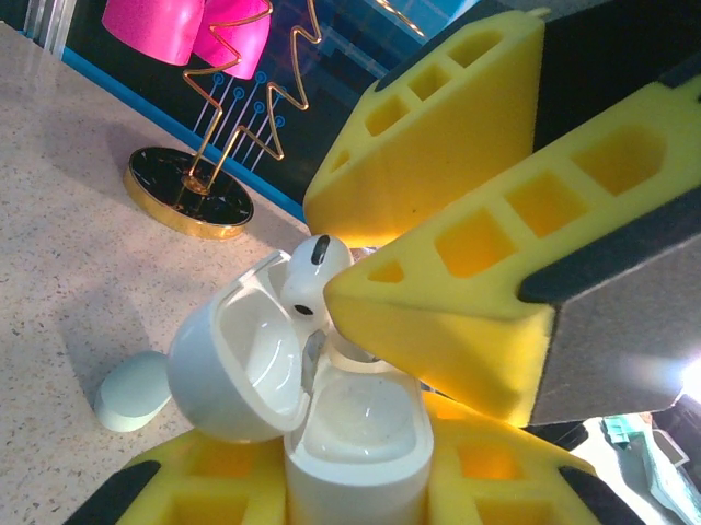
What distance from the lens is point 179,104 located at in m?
0.67

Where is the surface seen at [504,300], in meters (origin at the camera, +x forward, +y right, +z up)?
(0.054, 0.019, -0.005)

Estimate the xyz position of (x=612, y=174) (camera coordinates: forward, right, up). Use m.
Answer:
(0.060, 0.037, 0.013)

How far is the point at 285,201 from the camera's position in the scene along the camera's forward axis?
27.25 inches

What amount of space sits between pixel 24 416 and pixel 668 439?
3.295 ft

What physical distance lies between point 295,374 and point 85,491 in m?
0.26

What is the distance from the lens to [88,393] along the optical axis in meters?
0.29

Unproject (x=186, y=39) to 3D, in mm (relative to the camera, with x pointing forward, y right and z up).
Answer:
(422, -164, 222)

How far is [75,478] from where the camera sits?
0.25 meters

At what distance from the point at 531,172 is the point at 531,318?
0.94 inches

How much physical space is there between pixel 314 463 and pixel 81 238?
0.41 metres

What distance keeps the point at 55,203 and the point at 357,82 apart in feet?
1.36

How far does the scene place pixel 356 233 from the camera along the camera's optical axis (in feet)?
0.34

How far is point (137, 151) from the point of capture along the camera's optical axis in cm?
50.2

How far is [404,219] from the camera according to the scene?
10.3 cm

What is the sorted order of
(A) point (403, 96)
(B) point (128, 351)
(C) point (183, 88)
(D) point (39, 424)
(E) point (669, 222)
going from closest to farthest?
(E) point (669, 222), (A) point (403, 96), (D) point (39, 424), (B) point (128, 351), (C) point (183, 88)

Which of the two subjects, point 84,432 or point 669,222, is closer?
point 669,222

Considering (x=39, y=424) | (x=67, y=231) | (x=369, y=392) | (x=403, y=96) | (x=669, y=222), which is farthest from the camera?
(x=67, y=231)

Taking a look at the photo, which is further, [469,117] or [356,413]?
[469,117]

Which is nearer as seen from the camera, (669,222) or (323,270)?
(669,222)

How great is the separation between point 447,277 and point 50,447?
0.967 feet

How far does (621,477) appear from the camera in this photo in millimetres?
625

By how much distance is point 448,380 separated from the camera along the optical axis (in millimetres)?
70
